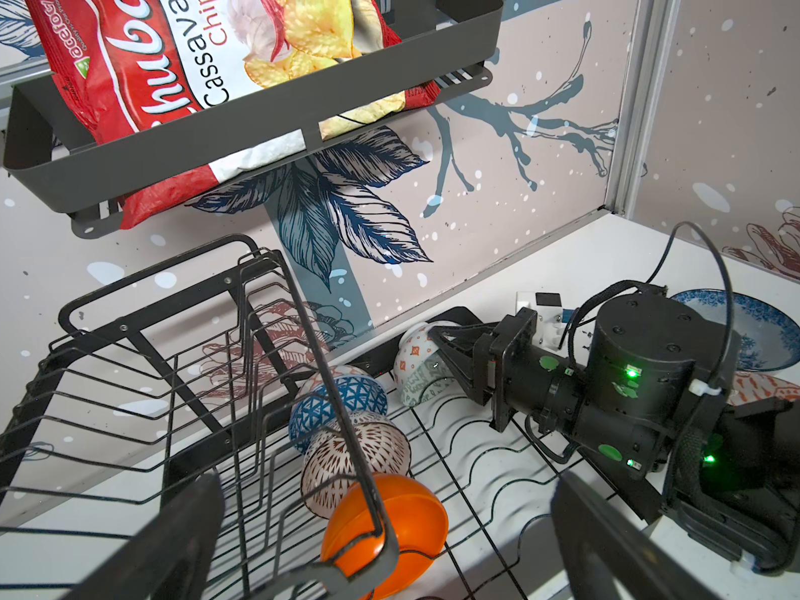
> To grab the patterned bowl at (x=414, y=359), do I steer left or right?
Right, judging by the image.
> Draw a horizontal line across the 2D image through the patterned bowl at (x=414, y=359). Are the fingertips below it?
Yes.
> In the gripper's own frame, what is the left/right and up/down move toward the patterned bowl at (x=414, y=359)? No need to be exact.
Move the gripper 4 cm right and 17 cm down.
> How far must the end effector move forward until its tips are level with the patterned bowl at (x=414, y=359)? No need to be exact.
That'd be 28 cm.
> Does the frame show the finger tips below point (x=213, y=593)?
No.
